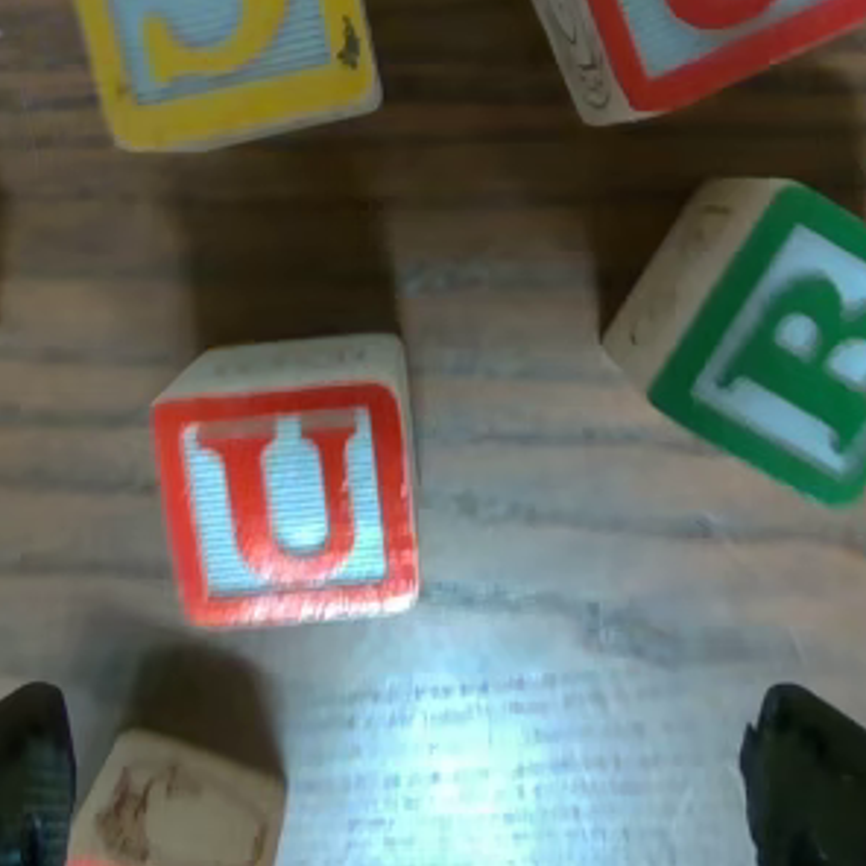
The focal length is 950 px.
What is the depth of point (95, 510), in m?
0.148
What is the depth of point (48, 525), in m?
0.149
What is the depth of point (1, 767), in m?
0.083
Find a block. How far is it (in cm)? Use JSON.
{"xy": [788, 334], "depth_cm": 10.9}
